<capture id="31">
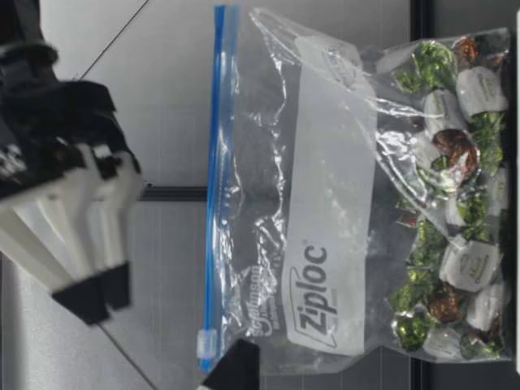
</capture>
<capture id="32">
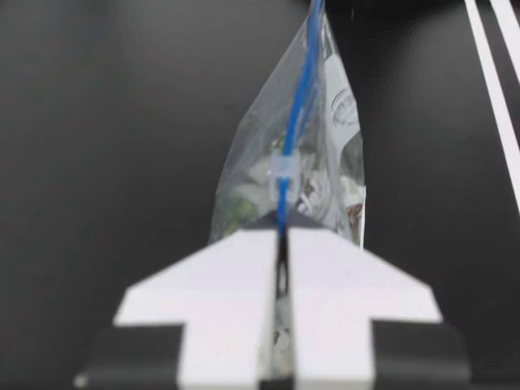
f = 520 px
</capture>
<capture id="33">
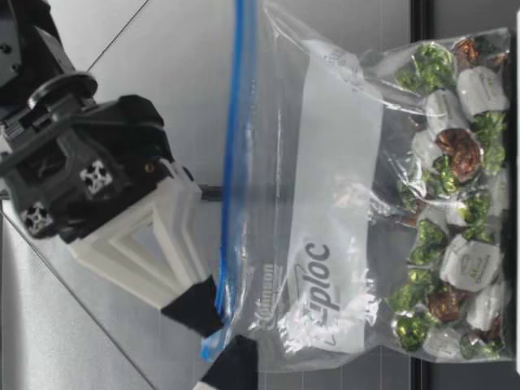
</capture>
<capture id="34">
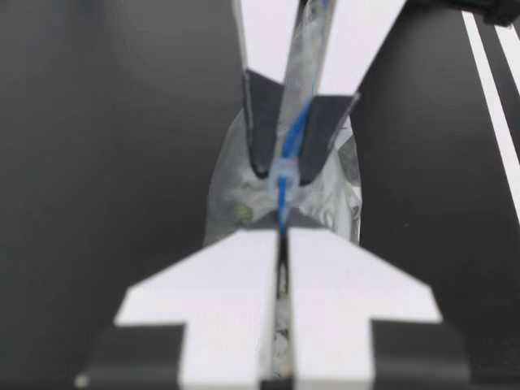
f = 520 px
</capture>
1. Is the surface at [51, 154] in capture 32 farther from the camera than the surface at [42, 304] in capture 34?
yes
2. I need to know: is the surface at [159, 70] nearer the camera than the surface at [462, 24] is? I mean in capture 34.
yes
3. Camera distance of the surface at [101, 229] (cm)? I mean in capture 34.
33.4
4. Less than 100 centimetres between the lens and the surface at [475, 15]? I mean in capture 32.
yes
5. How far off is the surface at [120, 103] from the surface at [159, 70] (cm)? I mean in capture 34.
5.2
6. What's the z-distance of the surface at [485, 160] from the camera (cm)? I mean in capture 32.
38.9
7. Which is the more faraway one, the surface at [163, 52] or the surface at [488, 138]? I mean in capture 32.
surface at [163, 52]
